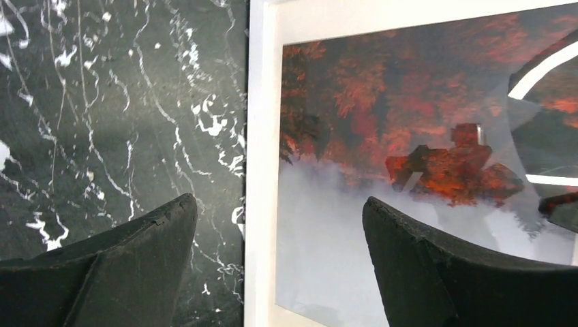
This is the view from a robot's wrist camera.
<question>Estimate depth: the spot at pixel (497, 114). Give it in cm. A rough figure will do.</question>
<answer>22 centimeters</answer>
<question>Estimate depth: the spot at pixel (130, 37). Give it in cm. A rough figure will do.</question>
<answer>29 centimeters</answer>
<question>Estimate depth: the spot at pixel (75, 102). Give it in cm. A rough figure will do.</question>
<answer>27 centimeters</answer>
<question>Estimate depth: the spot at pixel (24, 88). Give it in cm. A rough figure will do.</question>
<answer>26 centimeters</answer>
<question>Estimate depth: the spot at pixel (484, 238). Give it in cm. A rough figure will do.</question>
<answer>24 centimeters</answer>
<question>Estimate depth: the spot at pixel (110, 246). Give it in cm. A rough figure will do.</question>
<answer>8 centimeters</answer>
